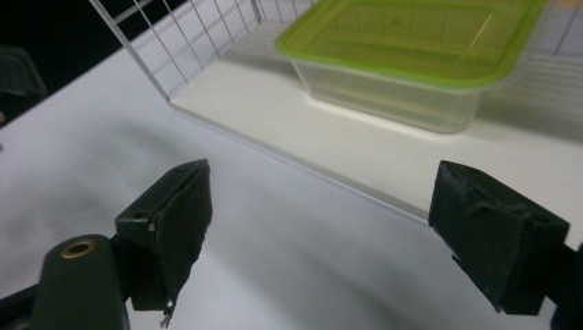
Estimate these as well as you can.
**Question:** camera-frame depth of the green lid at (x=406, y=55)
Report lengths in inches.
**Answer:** 9.5 inches

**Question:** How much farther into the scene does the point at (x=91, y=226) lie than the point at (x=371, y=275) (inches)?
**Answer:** 3.0 inches

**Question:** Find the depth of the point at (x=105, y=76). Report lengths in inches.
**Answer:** 16.2 inches

